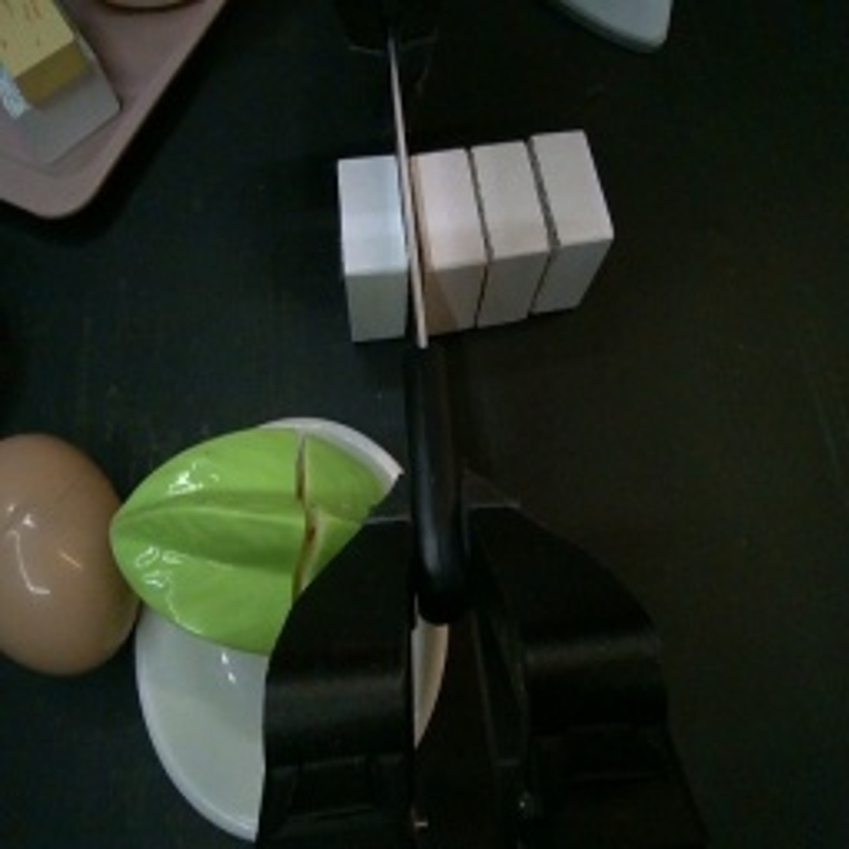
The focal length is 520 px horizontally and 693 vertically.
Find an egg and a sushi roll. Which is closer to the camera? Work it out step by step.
Egg: at (48, 548), depth: about 14.0 cm
Sushi roll: at (532, 233), depth: about 16.6 cm
Depths: 14.0 < 16.6
Closer: egg
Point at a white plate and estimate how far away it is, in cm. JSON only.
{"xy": [194, 714], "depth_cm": 15.7}
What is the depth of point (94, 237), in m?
0.207
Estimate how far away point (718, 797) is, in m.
0.169
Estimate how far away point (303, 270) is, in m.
0.210
